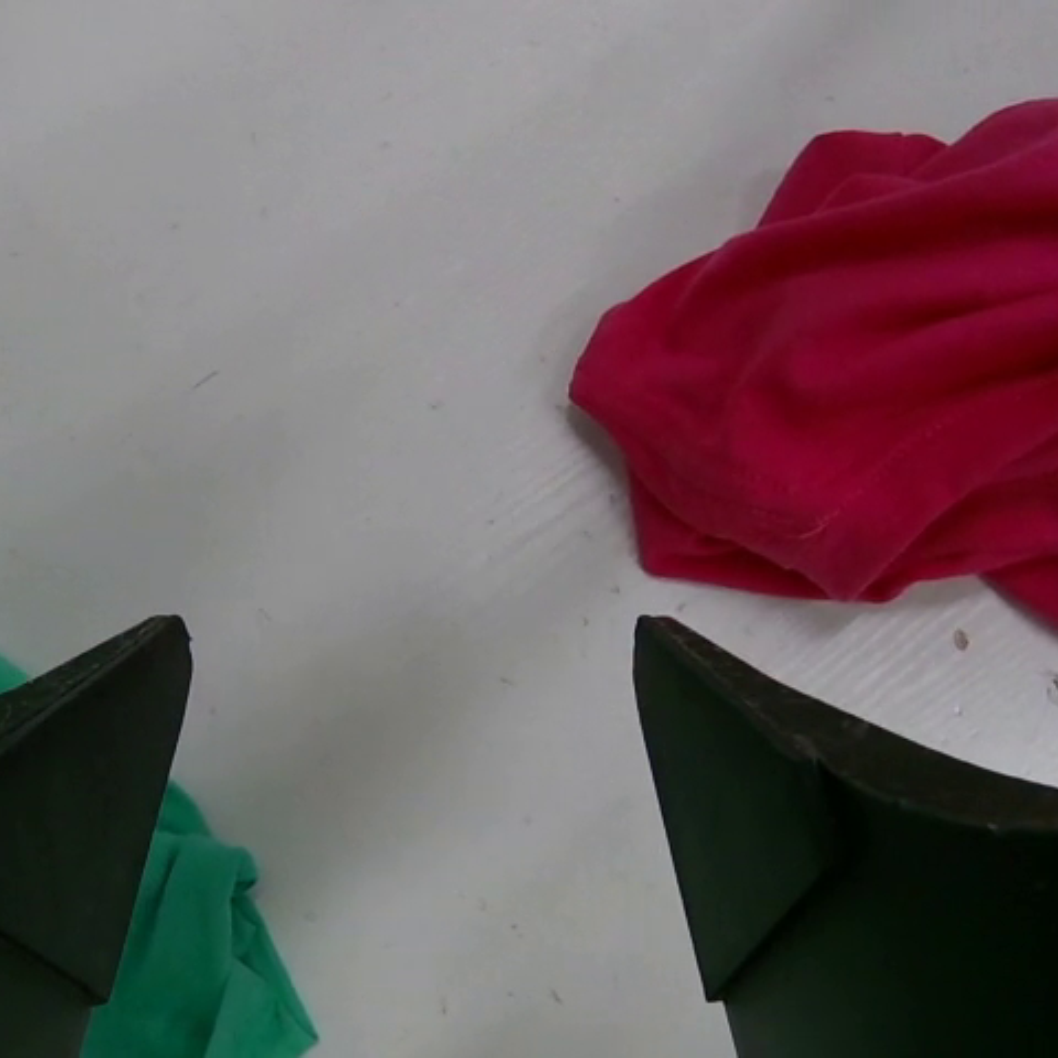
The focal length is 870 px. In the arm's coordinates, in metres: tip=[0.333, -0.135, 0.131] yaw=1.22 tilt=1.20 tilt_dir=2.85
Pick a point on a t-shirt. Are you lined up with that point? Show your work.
T-shirt: at (785, 419)
Spot straight below the gripper: (480, 709)
Offset right in the image ≈ 0.087 m
Offset up in the image ≈ 0.067 m
Image right, in the arm's axes = (cos(yaw), sin(yaw)) = (cos(1.22), sin(1.22)) = (0.344, 0.939)
Image up, in the arm's axes = (-sin(yaw), cos(yaw)) = (-0.939, 0.344)
Move = offset right × image right + offset up × image up = 0.087 × (0.344, 0.939) + 0.067 × (-0.939, 0.344) = (-0.033, 0.105) m
Goal = tip + move = (0.333, -0.135) + (-0.033, 0.105) = (0.300, -0.030) m
Distance to move = √((-0.033)² + 0.105²) = 0.110 m
Lined up (within 0.02 m)? 0.110 ≥ 0.02, so no
